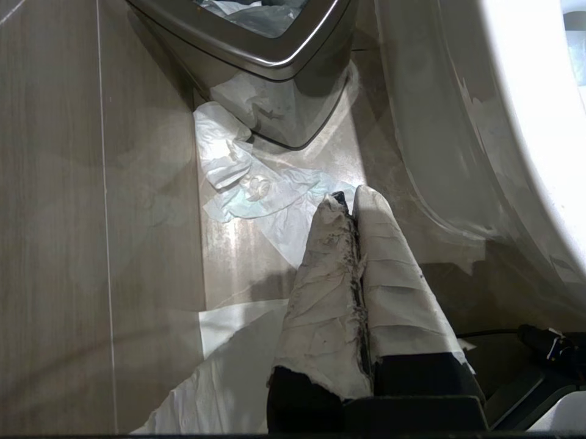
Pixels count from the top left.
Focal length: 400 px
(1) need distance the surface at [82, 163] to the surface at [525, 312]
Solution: 26.1in
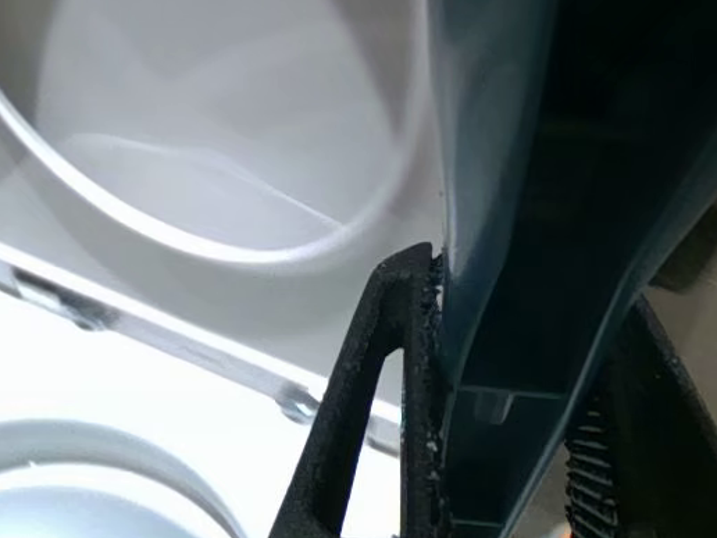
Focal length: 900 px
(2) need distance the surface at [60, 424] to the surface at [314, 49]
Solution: 11.2in
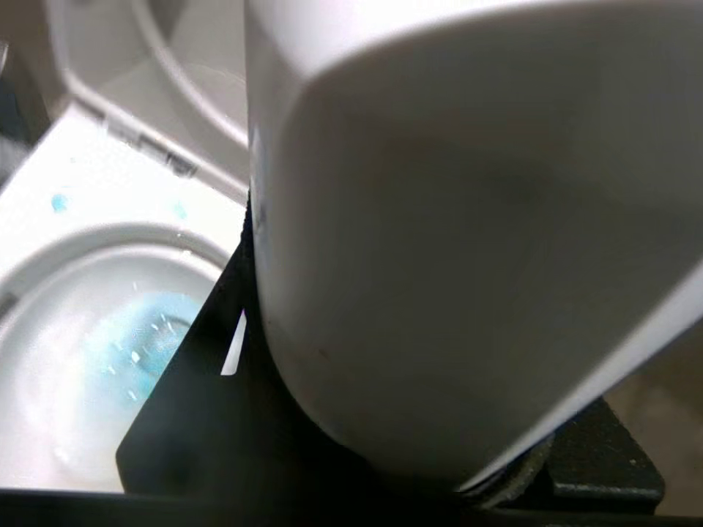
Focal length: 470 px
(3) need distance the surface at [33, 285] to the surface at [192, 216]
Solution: 7.0in
